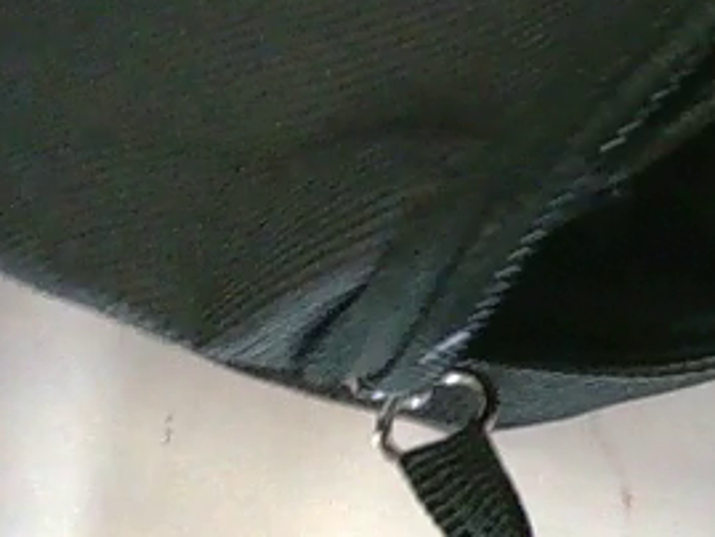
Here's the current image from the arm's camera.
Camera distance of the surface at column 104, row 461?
approx. 27cm

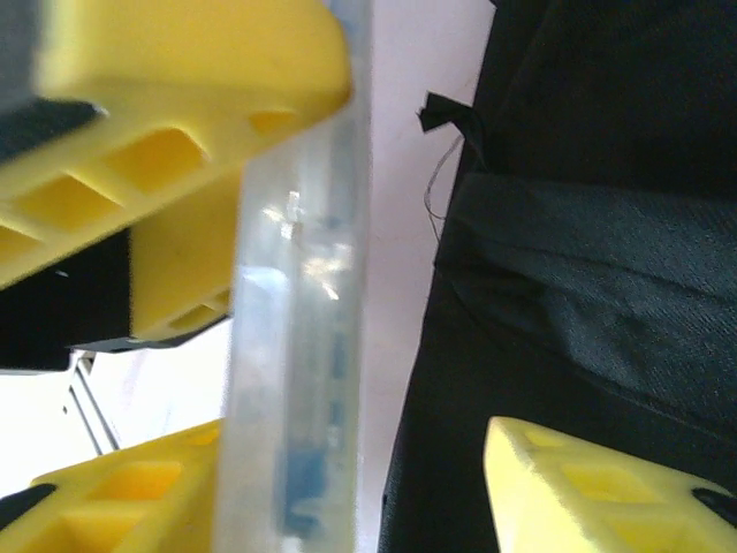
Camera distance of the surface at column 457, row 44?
approx. 26cm

